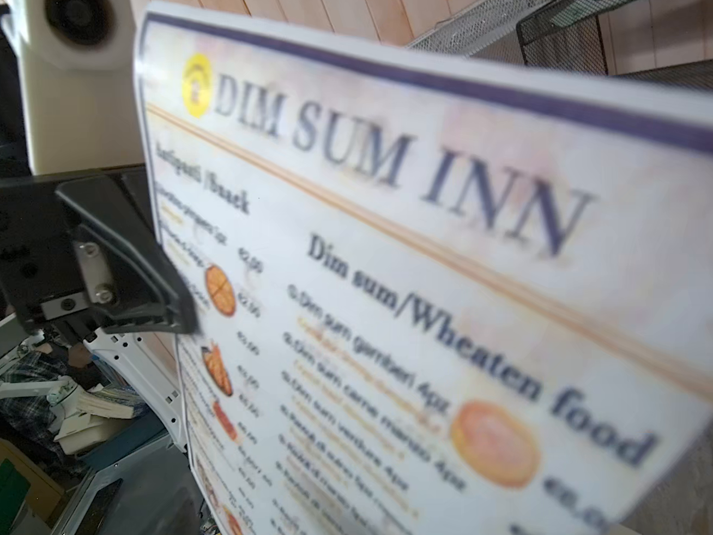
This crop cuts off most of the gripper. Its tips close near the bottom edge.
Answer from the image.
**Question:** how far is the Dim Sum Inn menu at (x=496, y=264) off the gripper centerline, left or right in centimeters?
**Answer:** right 2.0 centimeters

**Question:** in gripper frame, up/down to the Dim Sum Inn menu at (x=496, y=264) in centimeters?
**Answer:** up 7.0 centimeters

